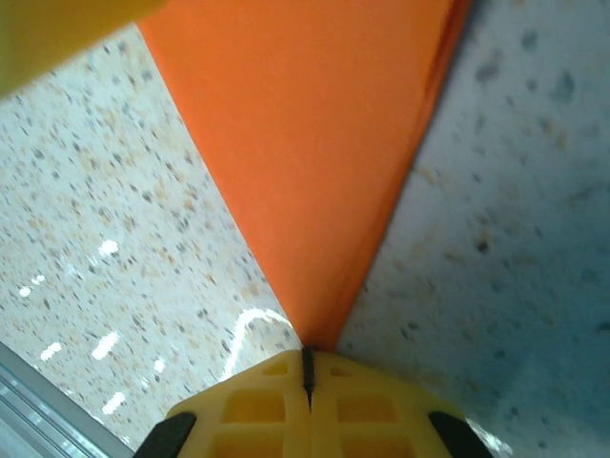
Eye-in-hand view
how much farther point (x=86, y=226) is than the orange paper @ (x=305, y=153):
47 mm.
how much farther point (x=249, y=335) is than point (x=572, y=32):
54 mm.
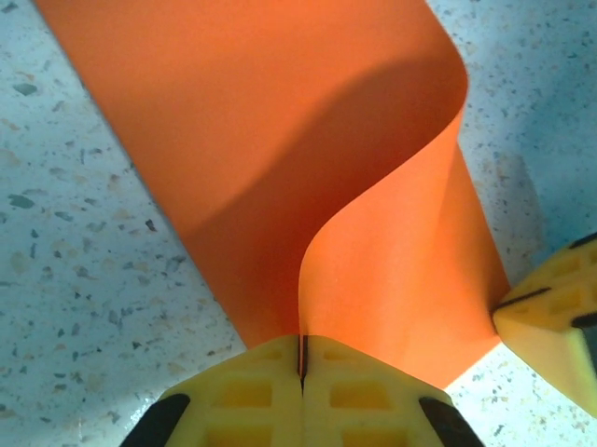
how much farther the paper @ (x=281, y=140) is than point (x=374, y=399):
36 mm.
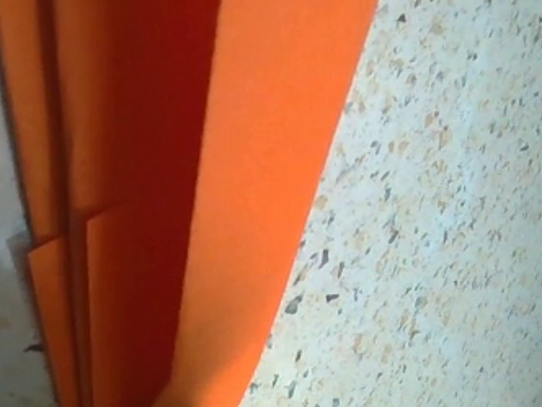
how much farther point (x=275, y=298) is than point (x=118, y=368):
23 mm.
